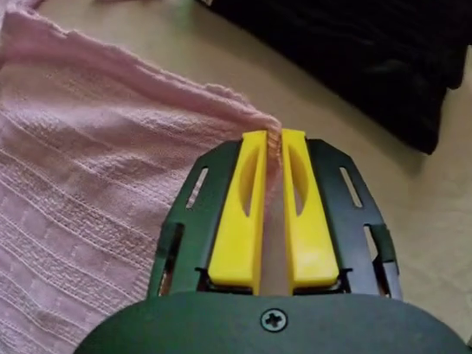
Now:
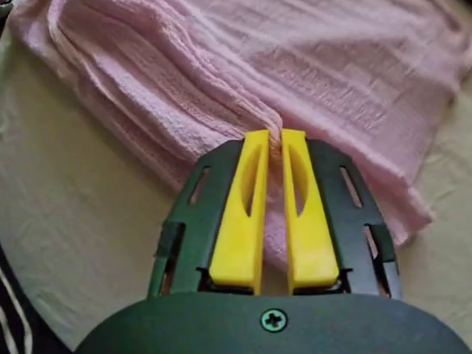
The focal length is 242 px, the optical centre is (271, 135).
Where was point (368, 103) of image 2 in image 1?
hidden
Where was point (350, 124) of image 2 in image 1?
hidden
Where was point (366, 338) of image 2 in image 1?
on the gripper
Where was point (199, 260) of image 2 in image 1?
on the gripper
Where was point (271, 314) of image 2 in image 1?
on the gripper
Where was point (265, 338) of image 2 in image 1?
on the gripper
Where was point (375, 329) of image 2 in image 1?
on the gripper
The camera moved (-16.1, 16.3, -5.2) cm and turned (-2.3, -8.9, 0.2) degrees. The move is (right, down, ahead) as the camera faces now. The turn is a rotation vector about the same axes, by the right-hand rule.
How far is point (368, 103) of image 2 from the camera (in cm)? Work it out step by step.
In image 1: hidden, so can't triangulate
Estimated depth ≈ 21.5 cm
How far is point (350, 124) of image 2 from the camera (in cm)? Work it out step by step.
In image 1: hidden, so can't triangulate
Estimated depth ≈ 21.0 cm
